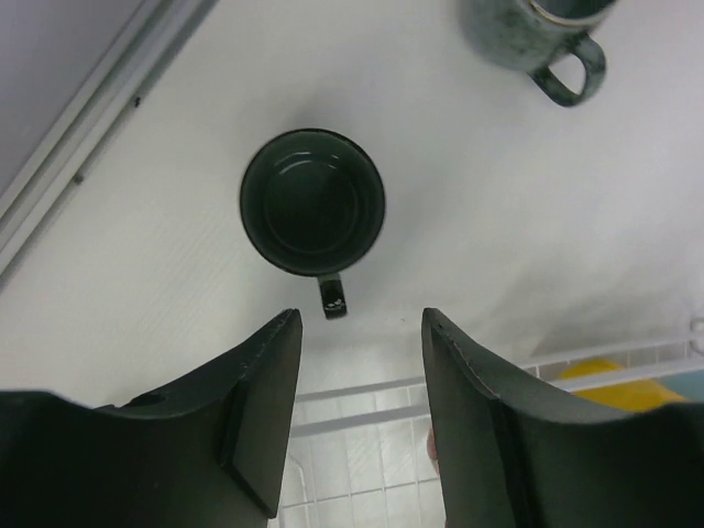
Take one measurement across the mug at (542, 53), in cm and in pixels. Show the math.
True size ~ 9.3 cm
Endpoints: (479, 53), (603, 53)
Size in the image = 603 - 479 = 124 px
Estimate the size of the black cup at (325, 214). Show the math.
True size ~ 8.9 cm
Endpoints: (259, 152), (366, 253)
Size in the image = sqrt((366 - 259)**2 + (253 - 152)**2) = 147 px
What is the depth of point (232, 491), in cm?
7.6
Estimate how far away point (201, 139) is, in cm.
33.3
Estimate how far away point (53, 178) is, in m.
0.33
